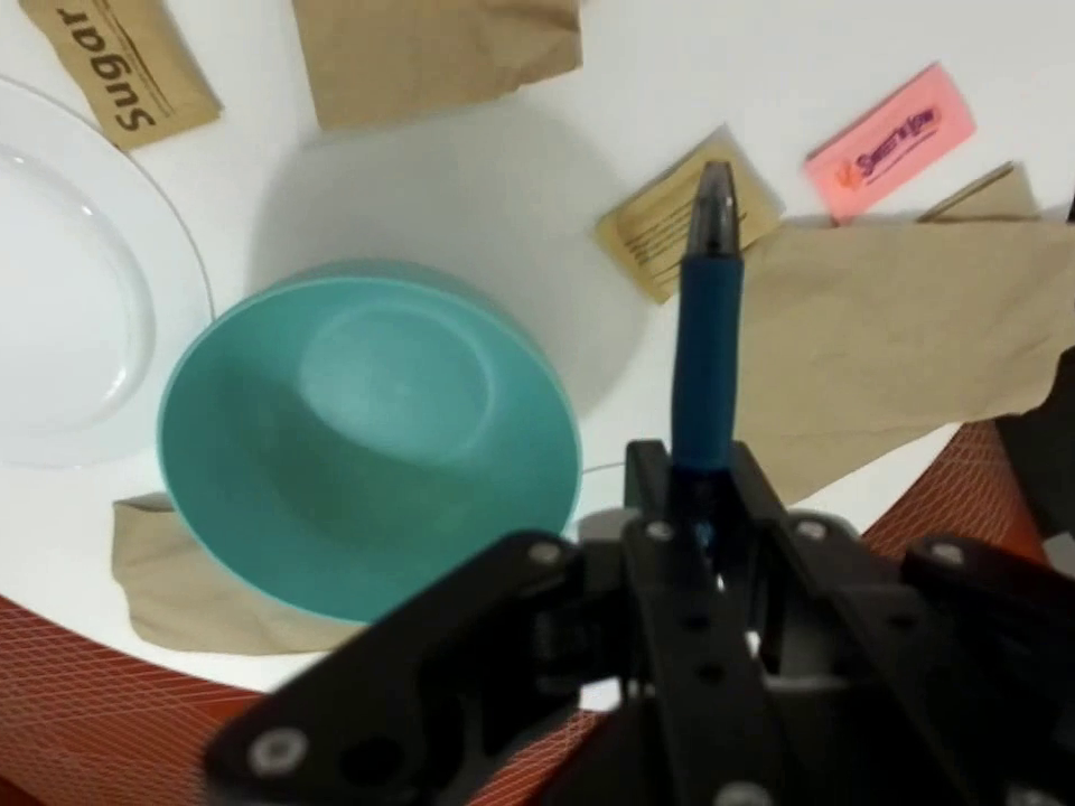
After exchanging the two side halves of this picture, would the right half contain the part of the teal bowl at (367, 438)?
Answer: yes
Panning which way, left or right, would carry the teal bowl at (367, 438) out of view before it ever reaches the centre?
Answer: right
